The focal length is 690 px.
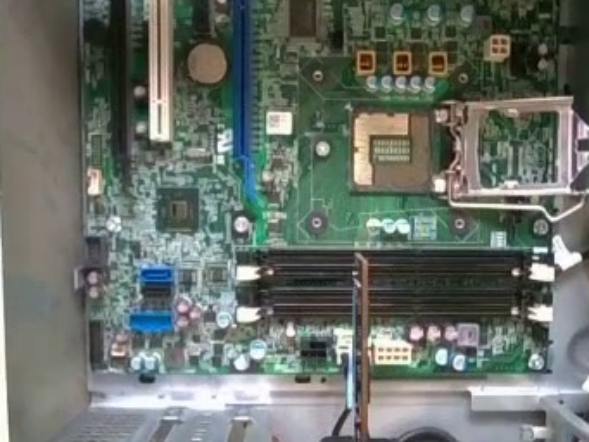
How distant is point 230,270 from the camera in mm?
361

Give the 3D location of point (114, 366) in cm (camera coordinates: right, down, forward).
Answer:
(-9.6, 7.8, 36.0)

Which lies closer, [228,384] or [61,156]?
[61,156]

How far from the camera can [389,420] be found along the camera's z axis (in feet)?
1.231

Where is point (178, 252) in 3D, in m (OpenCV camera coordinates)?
(-0.061, 0.017, 0.361)

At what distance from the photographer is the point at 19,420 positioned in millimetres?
276

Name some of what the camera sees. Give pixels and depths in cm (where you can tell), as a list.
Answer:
- green board [275, 111]: 36.0 cm
- ram [360, 354]
- square socket [389, 144]: 35.8 cm

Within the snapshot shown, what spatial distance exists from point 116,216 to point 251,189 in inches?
2.82

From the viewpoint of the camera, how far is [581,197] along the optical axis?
1.209 ft

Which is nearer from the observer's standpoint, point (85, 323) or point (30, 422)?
point (30, 422)

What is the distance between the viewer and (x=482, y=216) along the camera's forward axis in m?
0.360

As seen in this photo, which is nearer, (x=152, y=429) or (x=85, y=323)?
(x=152, y=429)

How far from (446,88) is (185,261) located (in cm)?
16.3

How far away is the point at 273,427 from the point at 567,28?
10.58 inches

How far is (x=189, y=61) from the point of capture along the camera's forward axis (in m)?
0.353

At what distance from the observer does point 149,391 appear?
0.371m

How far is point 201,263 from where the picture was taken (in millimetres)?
361

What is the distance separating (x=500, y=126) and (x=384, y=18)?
0.082 metres
